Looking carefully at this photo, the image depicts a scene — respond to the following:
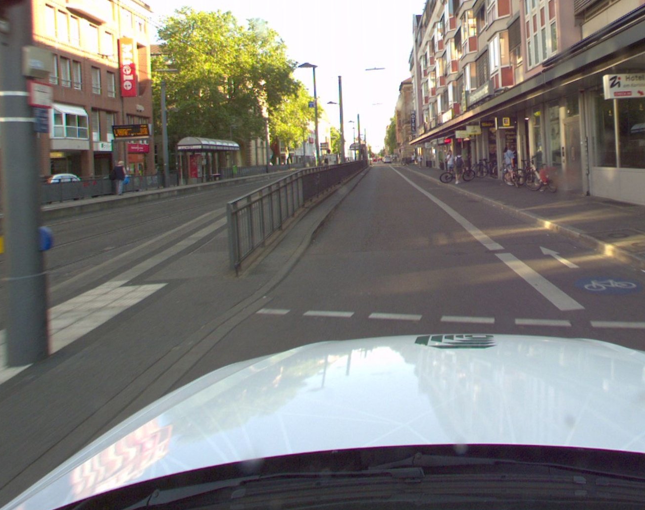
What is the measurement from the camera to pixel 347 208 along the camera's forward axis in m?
14.6

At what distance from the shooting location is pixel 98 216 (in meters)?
19.2

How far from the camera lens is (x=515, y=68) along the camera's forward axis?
57.6ft

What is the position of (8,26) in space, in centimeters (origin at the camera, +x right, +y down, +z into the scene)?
(-234, -176, 414)

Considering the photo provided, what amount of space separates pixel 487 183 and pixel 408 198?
5.78 meters

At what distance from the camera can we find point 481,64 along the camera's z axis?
22.4m

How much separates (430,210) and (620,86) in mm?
6028

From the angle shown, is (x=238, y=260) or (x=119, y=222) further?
(x=119, y=222)

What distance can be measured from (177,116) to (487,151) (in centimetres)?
3820

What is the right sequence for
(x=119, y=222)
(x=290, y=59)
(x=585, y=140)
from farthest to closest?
(x=290, y=59) → (x=119, y=222) → (x=585, y=140)

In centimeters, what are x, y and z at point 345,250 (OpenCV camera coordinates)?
(45, -8, 856)

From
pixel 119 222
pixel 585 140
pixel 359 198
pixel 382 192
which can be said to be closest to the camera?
pixel 585 140

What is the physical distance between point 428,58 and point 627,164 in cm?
3748

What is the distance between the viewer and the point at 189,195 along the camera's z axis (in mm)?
27881

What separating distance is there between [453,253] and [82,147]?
38.1 meters

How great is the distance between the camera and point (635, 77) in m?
8.29

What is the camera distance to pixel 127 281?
7408 mm

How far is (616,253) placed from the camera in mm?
6157

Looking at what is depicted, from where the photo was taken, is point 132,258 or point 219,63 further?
point 219,63

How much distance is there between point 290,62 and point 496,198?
53436mm

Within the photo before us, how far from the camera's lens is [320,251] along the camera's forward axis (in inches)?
339

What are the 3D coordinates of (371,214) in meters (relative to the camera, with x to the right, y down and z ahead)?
(1.34, -1.04, 13.03)

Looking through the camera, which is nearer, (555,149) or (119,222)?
(555,149)
